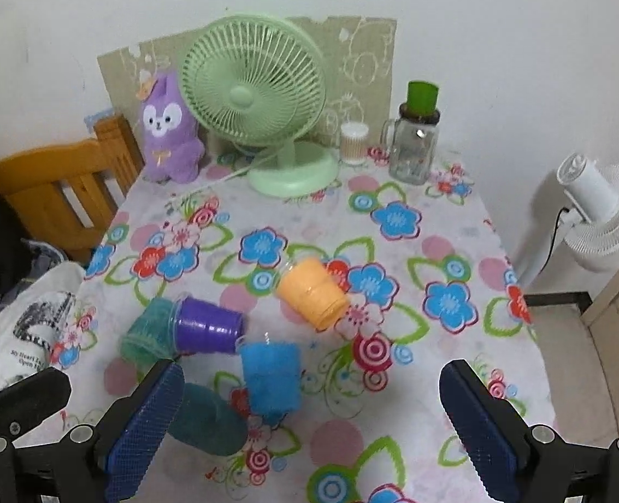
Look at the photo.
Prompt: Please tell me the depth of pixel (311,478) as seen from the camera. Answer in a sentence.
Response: The range from the camera to pixel (311,478) is 0.293 m.

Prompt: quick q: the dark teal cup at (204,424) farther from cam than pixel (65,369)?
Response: nope

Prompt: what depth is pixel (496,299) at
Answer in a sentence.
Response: The camera sees pixel (496,299) at a depth of 0.426 m.

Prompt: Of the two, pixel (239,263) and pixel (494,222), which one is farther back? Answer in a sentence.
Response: Checking pixel (239,263) against pixel (494,222), the farther from the camera turns out to be pixel (494,222).

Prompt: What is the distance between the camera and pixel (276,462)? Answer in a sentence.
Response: The picture puts pixel (276,462) at a depth of 0.306 m.

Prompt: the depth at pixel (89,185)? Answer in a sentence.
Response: The picture puts pixel (89,185) at a depth of 0.719 m.

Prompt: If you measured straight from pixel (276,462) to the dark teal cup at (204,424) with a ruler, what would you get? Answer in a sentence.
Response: As the crow flies, pixel (276,462) to the dark teal cup at (204,424) is 0.115 m.

